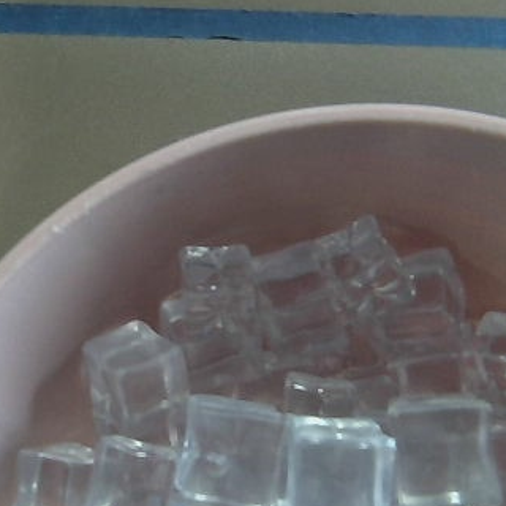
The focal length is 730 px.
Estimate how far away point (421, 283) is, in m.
0.189
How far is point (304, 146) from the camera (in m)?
0.147
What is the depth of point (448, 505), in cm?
17.3
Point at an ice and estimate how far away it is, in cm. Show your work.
Location: (339, 478)
Opposite edges: (286, 481), (392, 484)
Size in the image = √((392 - 286)² + (484 - 481)²) = 106 px
Actual size ≈ 2.5 cm
Depth = focal length × actual size / size in the image = 730 × 2.5 / 106 = 17.2 cm
